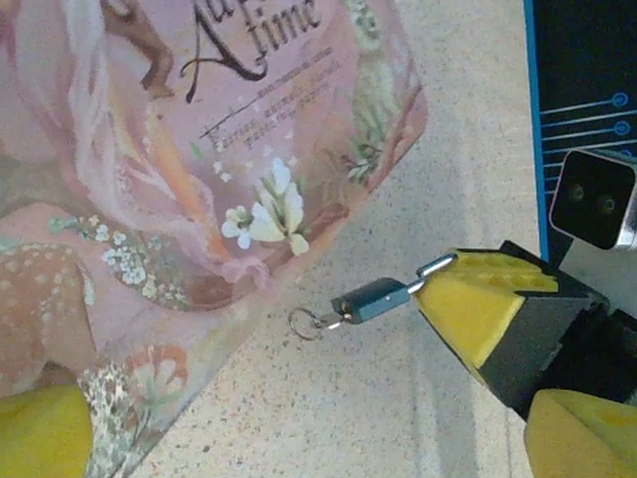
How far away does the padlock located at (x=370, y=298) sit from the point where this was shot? 0.21 m, roughly.
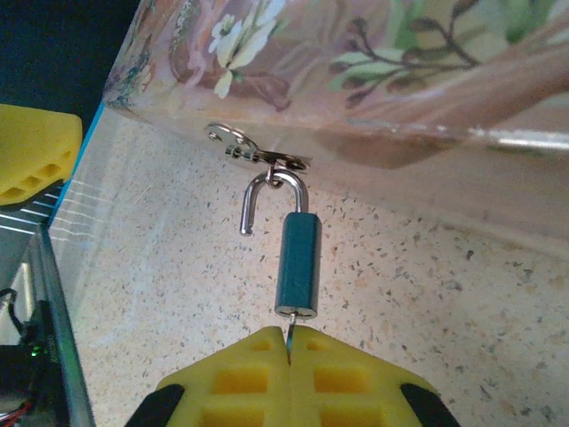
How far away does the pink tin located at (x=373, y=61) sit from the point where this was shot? 0.06 m, roughly.
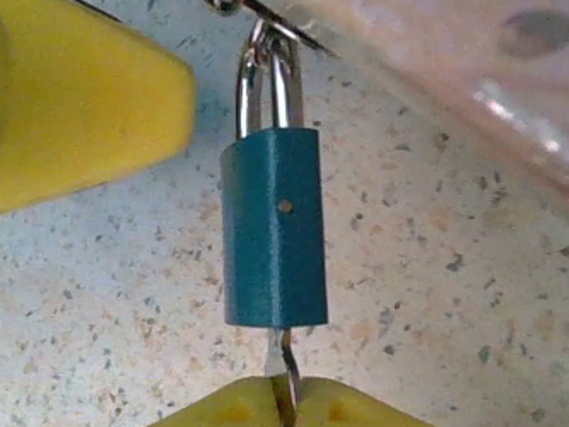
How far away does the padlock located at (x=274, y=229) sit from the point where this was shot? 0.08 m, roughly.
